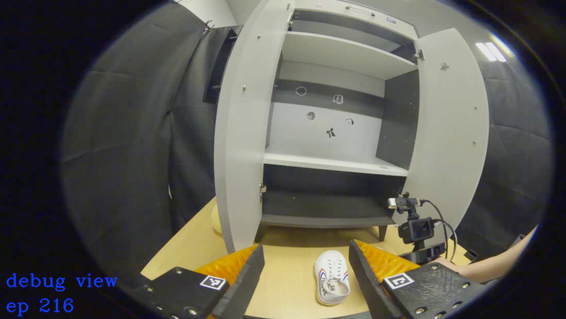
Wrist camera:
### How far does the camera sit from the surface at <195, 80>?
0.619 m

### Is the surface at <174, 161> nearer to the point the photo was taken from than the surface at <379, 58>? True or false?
false

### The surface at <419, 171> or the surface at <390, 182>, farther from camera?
the surface at <390, 182>

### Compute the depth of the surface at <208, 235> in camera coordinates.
0.493 m

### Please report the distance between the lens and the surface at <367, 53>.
0.402 m

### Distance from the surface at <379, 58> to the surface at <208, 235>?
0.942 m

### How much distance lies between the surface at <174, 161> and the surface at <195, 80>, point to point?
0.452 m

